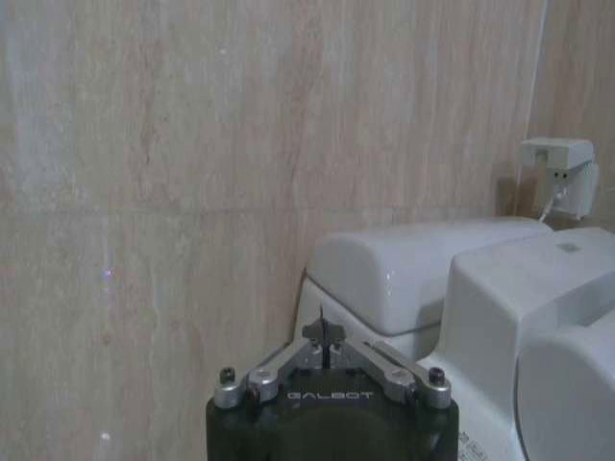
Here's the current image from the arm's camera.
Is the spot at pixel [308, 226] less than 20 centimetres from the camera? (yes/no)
no
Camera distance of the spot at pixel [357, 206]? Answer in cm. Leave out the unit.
46.5
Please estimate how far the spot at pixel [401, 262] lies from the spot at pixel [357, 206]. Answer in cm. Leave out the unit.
14.0
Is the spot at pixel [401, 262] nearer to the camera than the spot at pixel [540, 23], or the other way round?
spot at pixel [401, 262]
